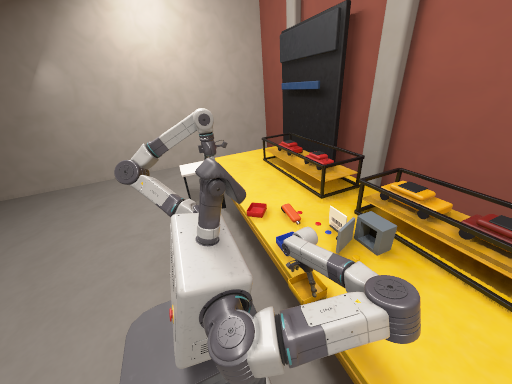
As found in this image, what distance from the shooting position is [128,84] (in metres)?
3.979

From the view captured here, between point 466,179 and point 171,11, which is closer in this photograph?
point 466,179

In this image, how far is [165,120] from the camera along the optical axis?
14.607 feet

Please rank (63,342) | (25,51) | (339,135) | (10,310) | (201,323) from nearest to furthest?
(201,323), (63,342), (10,310), (339,135), (25,51)

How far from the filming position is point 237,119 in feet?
16.472

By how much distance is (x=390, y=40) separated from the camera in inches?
78.97

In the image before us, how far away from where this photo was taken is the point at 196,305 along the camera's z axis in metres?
0.468

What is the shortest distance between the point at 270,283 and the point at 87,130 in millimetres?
4436

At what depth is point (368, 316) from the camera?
1.348 ft

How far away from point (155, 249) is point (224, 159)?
1.345 meters

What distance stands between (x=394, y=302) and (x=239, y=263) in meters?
0.341

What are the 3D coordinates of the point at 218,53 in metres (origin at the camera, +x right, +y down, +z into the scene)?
(-0.770, -2.845, 4.335)

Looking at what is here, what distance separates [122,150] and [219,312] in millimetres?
4880

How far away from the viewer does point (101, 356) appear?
4.776 feet

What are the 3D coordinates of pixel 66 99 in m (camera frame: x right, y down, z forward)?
(-3.352, -1.636, 3.732)

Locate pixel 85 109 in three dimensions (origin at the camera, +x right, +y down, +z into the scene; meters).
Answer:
(-3.139, -1.519, 3.885)

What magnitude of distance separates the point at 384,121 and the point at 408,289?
231.6 cm

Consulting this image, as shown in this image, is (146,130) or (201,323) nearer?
(201,323)

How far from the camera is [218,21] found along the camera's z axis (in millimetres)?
4121

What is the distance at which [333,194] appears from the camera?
167.1 centimetres

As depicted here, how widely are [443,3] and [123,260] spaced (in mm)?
3756

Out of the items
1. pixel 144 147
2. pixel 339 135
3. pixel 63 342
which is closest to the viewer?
pixel 144 147

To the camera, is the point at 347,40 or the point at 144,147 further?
the point at 347,40
